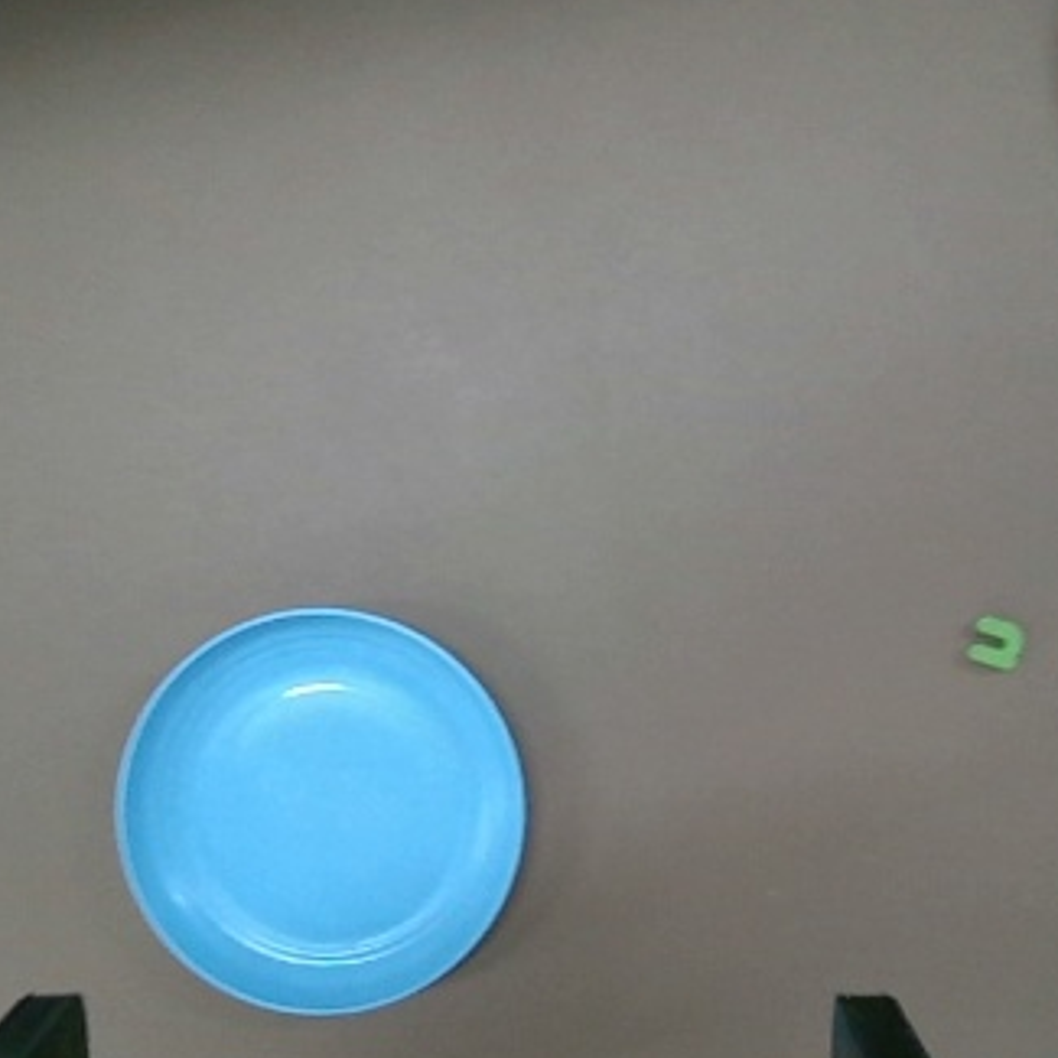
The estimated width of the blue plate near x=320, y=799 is 19.7 centimetres.
